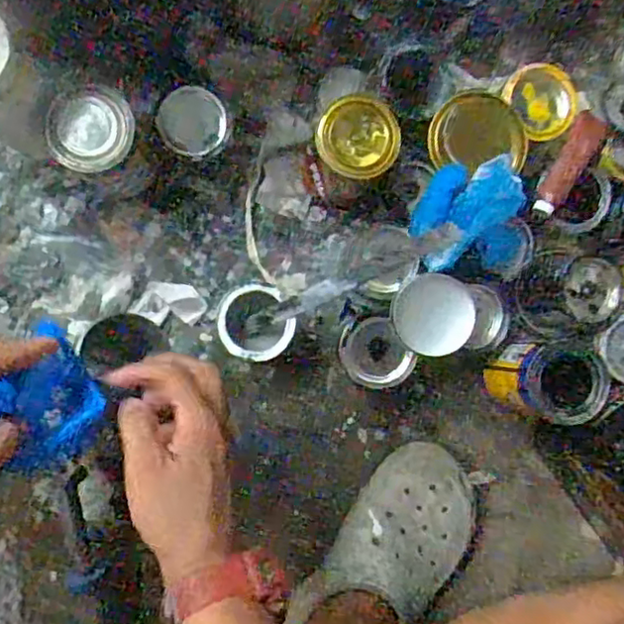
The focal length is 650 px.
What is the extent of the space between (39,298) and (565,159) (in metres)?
0.546

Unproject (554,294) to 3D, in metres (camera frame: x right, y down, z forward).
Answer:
(0.240, -0.017, 0.647)

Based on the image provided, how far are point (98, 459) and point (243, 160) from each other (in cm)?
37.0

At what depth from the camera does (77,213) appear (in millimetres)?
677

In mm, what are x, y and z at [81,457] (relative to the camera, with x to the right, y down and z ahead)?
(-149, 94, 421)

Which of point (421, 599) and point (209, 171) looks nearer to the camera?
point (421, 599)

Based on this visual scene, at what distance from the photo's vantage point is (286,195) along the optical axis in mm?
697

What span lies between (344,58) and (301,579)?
0.521 meters

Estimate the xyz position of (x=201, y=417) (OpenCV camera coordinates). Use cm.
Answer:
(-7.6, 7.3, 45.0)

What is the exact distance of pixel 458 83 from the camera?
69.5 centimetres

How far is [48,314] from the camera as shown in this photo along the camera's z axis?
0.672 metres

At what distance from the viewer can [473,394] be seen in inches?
25.75

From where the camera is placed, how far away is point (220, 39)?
0.665m

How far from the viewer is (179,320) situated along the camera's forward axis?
2.211ft

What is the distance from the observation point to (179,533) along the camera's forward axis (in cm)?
41.7

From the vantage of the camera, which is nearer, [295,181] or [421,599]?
[421,599]

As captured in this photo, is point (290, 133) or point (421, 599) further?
point (290, 133)

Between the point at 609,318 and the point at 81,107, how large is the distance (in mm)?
519

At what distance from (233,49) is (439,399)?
415mm

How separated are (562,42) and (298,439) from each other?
502 millimetres

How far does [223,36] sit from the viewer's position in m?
0.666
